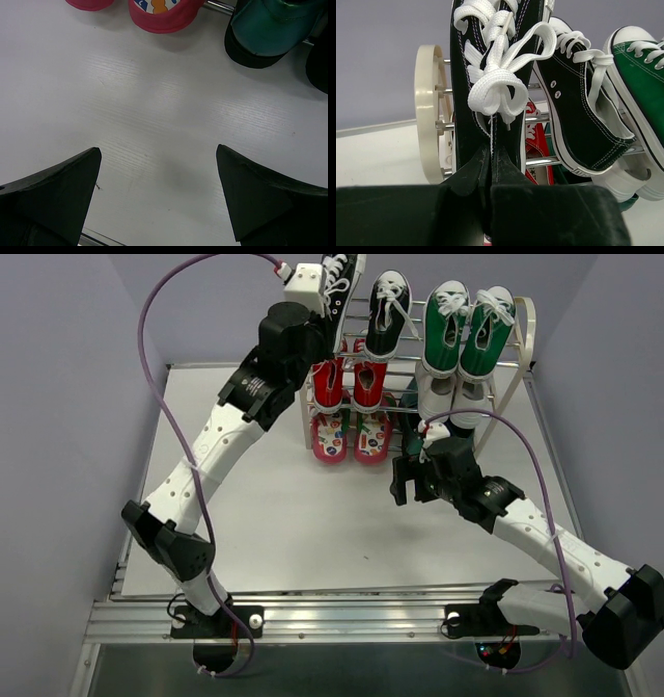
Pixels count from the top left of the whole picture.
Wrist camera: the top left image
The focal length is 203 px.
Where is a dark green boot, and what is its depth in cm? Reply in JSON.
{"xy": [267, 30], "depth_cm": 17.2}
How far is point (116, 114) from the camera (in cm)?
30.7
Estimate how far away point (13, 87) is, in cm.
33.2
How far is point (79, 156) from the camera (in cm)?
12.1
